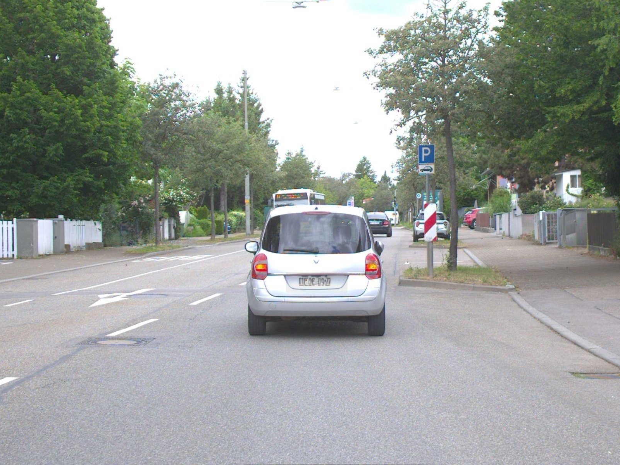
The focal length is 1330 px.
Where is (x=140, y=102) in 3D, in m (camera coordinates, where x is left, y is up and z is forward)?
(6.66, 5.05, 52.11)

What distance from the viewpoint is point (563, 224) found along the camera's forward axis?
161 ft

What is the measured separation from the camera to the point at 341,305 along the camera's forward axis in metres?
14.9

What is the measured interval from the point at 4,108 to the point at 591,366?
3626cm

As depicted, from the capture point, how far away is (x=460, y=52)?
88.3 feet

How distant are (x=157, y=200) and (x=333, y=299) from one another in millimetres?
50172

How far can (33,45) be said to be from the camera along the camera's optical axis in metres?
49.2

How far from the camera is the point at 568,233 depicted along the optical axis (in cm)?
4971

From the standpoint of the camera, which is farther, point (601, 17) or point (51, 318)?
point (601, 17)

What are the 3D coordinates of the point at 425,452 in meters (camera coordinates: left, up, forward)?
(-0.75, -1.41, 8.60)

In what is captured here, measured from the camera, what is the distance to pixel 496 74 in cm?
2674

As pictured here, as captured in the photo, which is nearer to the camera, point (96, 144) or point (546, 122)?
point (546, 122)

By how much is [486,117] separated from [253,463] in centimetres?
1933

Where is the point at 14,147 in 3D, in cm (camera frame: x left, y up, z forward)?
(1045, 299, 4707)

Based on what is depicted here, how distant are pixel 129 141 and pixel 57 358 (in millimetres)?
35348

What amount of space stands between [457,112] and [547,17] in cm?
293

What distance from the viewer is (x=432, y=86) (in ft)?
85.1

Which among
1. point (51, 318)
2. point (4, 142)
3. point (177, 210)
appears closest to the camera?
point (51, 318)

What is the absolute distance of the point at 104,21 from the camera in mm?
51762

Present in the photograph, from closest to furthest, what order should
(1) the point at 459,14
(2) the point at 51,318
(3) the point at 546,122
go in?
(2) the point at 51,318, (1) the point at 459,14, (3) the point at 546,122

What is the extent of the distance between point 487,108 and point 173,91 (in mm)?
29012

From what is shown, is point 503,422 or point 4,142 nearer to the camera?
point 503,422

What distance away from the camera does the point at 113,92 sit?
157 feet
